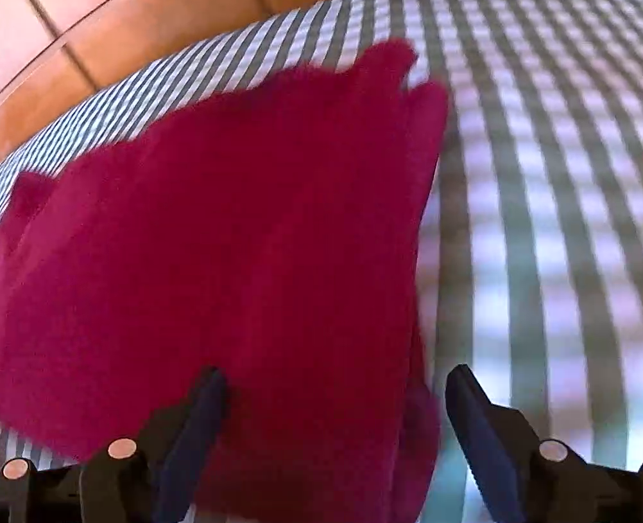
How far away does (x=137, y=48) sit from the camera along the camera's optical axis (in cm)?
49.6

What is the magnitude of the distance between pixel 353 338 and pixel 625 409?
0.118m

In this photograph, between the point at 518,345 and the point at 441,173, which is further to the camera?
the point at 441,173

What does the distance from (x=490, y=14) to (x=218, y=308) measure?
32.8 centimetres

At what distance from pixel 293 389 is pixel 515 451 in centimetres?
9.1

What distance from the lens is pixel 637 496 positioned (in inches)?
2.04

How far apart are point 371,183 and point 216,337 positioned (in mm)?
101

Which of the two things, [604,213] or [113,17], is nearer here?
[604,213]

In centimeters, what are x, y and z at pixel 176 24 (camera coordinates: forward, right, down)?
(46.3, -20.8, -33.6)

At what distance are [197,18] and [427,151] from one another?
440 millimetres

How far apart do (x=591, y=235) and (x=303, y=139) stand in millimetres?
163

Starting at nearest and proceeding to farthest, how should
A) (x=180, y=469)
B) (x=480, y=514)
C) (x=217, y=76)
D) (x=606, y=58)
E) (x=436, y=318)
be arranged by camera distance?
(x=180, y=469)
(x=480, y=514)
(x=436, y=318)
(x=606, y=58)
(x=217, y=76)

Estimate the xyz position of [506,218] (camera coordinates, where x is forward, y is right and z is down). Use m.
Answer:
(0.180, 0.091, -0.022)

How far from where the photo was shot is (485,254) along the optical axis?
0.174 m

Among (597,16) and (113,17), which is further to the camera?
(113,17)

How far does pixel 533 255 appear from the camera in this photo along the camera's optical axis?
0.547ft

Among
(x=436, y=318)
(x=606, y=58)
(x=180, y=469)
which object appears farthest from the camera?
(x=606, y=58)

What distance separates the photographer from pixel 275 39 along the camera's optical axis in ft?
1.293

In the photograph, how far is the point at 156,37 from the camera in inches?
18.90

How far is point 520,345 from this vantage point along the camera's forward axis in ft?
0.482

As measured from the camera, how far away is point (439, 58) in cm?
26.5

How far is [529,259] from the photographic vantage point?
0.545ft

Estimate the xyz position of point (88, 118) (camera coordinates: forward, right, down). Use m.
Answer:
(0.491, -0.350, -0.215)
